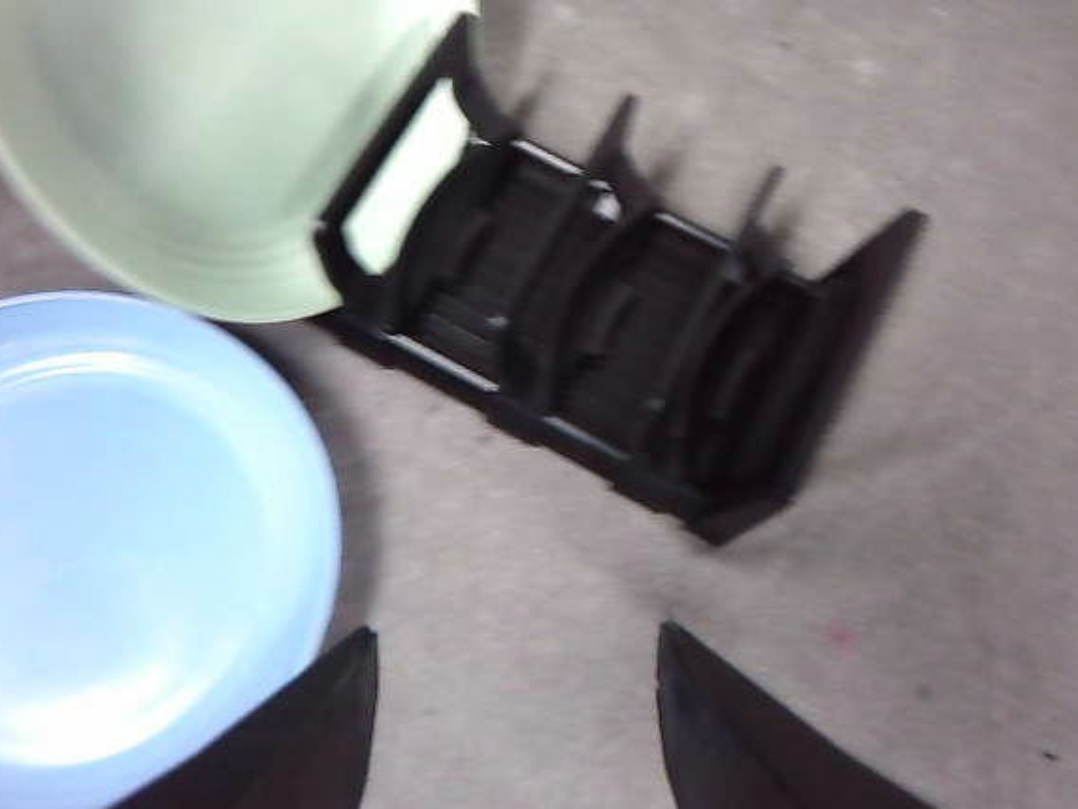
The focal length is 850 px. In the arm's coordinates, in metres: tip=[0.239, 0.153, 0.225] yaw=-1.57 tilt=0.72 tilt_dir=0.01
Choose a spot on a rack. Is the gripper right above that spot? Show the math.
Rack: pixel (651, 340)
Going straight down, the gripper lands at: (510, 720)
Gap right in the picture ≈ 0.056 m
Gap up in the picture ≈ 0.152 m
Picture right, in the arm's axes = (cos(yaw), sin(yaw)) = (cos(-1.57), sin(-1.57)) = (0.001, -1.000)
Picture up, in the arm's axes = (-sin(yaw), cos(yaw)) = (1.000, 0.001)
Move = gap right × picture right + gap up × picture up = 0.056 × (0.001, -1.000) + 0.152 × (1.000, 0.001) = (0.152, -0.056) m
Target = tip + move = (0.239, 0.153) + (0.152, -0.056) = (0.391, 0.097) m
Distance to move = √(0.152² + (-0.056)²) = 0.162 m
Lined up (within 0.02 m)? 0.162 ≥ 0.02, so no
